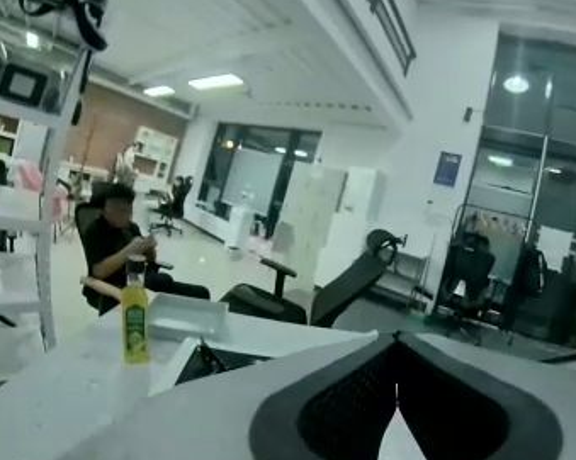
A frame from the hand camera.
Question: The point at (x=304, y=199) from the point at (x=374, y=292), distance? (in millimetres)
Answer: About 1606 mm

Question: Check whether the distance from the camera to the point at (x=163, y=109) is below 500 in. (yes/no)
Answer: Yes

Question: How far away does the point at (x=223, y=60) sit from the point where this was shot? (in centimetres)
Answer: About 336.3 cm

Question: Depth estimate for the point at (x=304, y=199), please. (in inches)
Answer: About 144.9 in

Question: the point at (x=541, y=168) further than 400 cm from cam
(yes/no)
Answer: No

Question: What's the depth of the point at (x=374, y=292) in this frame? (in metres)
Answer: About 3.197 m

